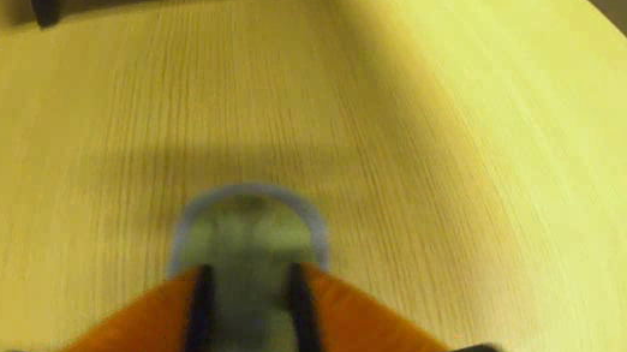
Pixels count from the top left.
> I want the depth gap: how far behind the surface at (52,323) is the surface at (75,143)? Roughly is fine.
5 cm
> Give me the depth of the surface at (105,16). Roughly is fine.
26 cm
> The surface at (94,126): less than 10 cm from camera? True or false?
False
